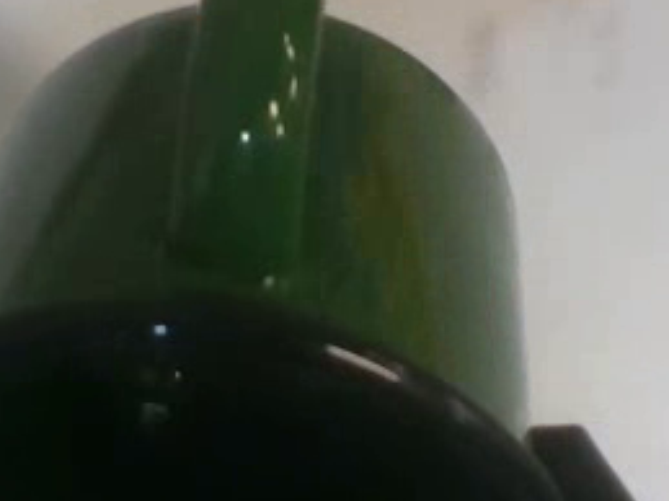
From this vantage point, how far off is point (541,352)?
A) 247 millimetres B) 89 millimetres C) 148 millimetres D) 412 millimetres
D)
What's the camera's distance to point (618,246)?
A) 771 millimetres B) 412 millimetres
B)
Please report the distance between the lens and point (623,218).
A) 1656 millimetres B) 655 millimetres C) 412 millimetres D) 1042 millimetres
C)
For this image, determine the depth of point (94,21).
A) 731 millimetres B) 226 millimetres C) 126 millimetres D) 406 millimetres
D)
